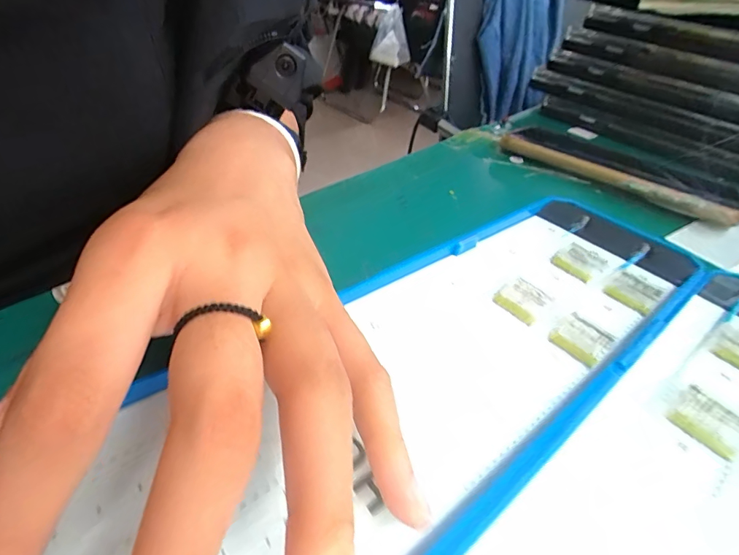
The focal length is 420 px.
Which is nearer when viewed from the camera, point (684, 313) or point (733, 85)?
point (684, 313)

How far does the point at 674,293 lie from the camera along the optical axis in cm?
23.2

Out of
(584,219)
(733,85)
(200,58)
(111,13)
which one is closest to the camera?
(111,13)

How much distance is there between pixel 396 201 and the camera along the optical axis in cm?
47.7

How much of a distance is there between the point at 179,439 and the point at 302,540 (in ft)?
0.092

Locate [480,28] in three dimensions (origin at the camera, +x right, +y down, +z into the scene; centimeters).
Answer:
(18.3, -42.2, 74.1)

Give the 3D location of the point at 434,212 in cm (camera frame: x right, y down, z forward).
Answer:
(6.4, -6.6, 44.4)

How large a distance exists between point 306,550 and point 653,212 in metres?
0.348

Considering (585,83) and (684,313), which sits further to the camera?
(585,83)

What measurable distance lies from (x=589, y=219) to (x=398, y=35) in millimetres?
2433

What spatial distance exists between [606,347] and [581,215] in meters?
0.118

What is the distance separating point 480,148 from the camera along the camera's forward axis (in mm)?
378

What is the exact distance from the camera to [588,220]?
268mm

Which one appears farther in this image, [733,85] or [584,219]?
[733,85]

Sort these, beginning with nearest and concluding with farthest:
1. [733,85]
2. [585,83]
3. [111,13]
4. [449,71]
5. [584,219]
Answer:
[111,13] < [584,219] < [733,85] < [585,83] < [449,71]

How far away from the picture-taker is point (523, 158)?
358 millimetres

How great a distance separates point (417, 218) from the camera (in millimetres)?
462

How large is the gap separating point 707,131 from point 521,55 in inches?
16.80

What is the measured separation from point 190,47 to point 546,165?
27.7 cm

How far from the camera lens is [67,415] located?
7.3 cm

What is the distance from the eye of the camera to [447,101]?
0.758m

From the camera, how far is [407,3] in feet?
7.661

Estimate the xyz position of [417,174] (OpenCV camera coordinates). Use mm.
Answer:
(48, -107, 446)
